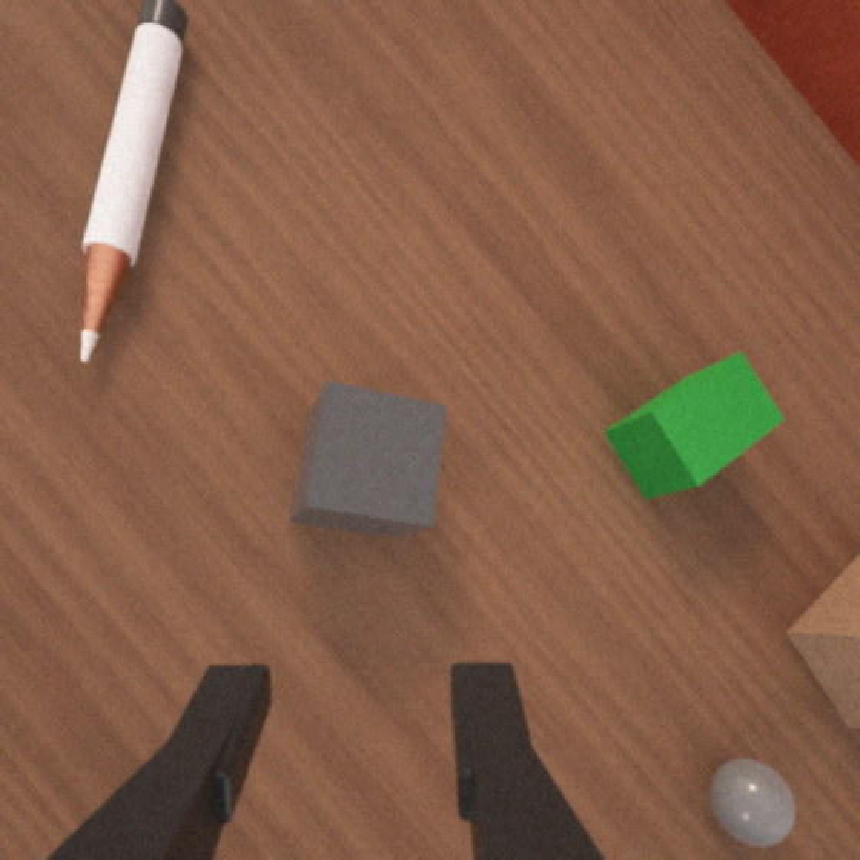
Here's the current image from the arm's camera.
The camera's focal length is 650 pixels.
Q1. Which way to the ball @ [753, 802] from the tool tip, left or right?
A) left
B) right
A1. B) right

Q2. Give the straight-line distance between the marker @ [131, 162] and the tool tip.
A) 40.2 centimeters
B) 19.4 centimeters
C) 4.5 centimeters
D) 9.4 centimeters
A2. B) 19.4 centimeters

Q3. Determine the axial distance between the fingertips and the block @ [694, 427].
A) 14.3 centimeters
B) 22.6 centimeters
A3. A) 14.3 centimeters

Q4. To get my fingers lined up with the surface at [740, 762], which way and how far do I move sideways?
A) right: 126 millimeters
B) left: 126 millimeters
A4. A) right: 126 millimeters

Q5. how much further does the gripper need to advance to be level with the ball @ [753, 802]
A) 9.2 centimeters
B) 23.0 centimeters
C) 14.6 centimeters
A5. A) 9.2 centimeters

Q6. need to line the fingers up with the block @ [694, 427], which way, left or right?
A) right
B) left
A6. A) right

